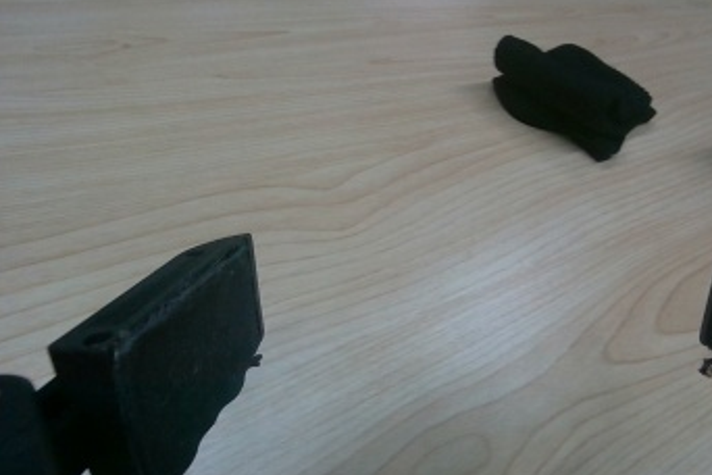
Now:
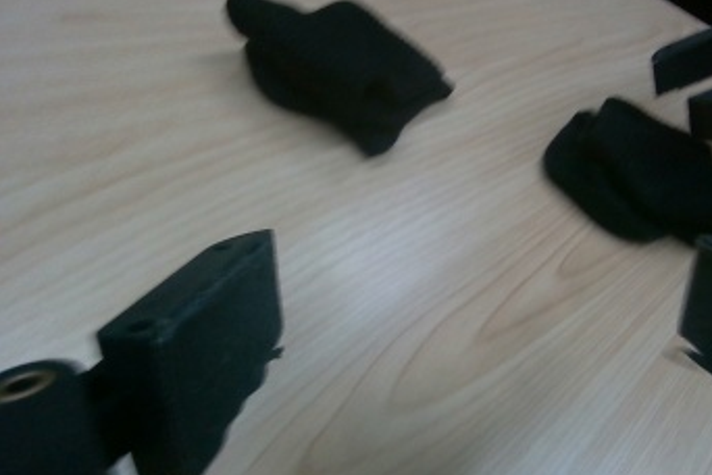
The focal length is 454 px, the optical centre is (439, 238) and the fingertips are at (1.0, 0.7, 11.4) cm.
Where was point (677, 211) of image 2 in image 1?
out of view
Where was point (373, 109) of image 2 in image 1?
[607, 122]
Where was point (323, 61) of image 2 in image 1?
[575, 83]
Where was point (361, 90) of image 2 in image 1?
[606, 105]
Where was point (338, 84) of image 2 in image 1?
[586, 100]
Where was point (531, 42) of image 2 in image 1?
[709, 80]
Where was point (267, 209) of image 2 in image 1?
[534, 190]
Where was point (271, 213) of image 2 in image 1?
[538, 193]
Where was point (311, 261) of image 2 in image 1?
[574, 227]
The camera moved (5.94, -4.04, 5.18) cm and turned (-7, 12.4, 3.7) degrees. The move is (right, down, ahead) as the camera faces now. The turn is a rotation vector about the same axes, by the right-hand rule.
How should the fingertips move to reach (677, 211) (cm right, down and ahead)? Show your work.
In image 1: out of view, so can't triangulate
Depth by eye: about 20.8 cm
Right of the camera = (x - centre x) * depth / focal length = (677 - 439) * 20.8 / 454 = 10.9 cm
Down from the camera = (y - centre y) * depth / focal length = (211 - 238) * 20.8 / 454 = -1.2 cm
From the fingertips = (right, down, depth) - fingertips = (10.9, -1.2, 20.8) - (1.0, 0.7, 11.4) = (9.9, -1.9, 9.4) cm
Is that point where the fingertips would close? no
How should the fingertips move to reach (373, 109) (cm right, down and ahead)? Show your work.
In image 1: (607, 122)
Lens distortion: small
Without the rotation = (607, 122) rotated by (7, -12.4, -3.7) degrees = (497, 61)
Parallax in x = 497 - 373 = 124 px
Pixels from centre = 497 - 439 = 58 px
Depth = (focal length * move right - pixels from centre * move ahead) / parallax = (454 * 5.94 - 58 * 5.18) / 124 = (2696.76 - 300.44) / 124 = 2396.32 / 124 = 19.3 cm
Right of the camera = (x - centre x) * depth / focal length = (373 - 439) * 19.3 / 454 = -2.8 cm
Down from the camera = (y - centre y) * depth / focal length = (109 - 238) * 19.3 / 454 = -5.5 cm
From the fingertips = (right, down, depth) - fingertips = (-2.8, -5.5, 19.3) - (1.0, 0.7, 11.4) = (-3.8, -6.2, 7.9) cm
Is that point where the fingertips would close? no
